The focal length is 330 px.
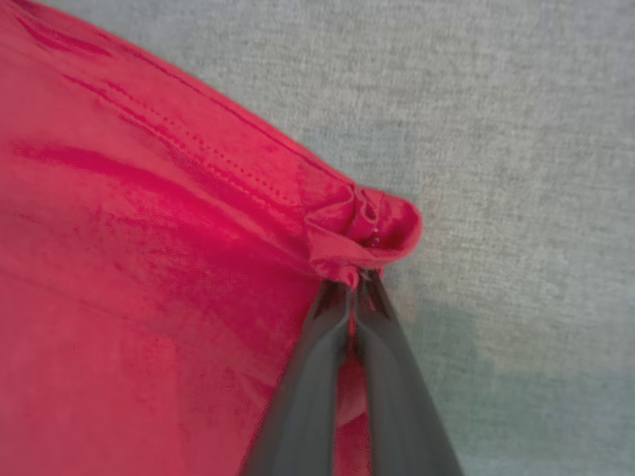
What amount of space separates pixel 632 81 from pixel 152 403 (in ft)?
0.550

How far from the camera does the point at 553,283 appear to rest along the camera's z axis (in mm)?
86

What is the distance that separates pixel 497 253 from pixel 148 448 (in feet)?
0.415

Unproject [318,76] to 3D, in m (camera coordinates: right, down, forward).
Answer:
(0.000, -0.042, 0.085)

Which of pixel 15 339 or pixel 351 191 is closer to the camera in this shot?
pixel 351 191

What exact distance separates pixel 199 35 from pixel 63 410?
0.419 ft

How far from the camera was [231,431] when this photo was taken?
10.6cm

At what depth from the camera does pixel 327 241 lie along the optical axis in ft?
0.281

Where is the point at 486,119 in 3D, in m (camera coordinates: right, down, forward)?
(0.044, -0.031, 0.082)

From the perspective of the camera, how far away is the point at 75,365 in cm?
11.0

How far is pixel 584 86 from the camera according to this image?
0.255 feet

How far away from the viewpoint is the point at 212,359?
103mm

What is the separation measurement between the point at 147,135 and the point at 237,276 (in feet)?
0.153

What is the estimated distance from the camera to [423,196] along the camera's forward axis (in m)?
0.086

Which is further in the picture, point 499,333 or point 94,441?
point 94,441

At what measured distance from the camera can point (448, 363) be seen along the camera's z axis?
0.093 m

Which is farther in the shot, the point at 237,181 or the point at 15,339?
the point at 15,339

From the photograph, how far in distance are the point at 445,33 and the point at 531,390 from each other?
0.103 m

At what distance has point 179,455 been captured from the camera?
10.9 cm

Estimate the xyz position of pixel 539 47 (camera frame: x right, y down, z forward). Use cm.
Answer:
(5.7, -4.9, 7.8)

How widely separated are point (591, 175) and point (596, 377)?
59 millimetres
